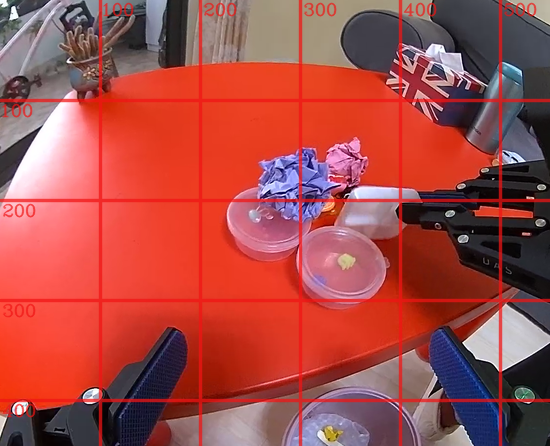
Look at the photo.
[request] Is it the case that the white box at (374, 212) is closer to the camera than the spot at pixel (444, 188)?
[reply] Yep
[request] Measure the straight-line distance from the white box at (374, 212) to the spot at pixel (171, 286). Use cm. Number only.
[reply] 15.1
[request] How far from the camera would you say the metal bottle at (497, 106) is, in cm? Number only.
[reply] 35.3
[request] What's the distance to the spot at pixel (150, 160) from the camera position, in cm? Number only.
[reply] 28.6
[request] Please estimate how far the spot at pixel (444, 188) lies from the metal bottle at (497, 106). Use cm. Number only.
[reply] 21.0
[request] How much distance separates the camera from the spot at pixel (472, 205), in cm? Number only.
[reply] 17.8
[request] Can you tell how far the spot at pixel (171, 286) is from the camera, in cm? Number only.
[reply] 19.3
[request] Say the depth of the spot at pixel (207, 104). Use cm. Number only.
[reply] 37.7
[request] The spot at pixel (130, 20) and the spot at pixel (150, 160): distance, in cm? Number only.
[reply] 30.3
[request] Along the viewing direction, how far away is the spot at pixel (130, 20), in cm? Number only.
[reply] 37.0
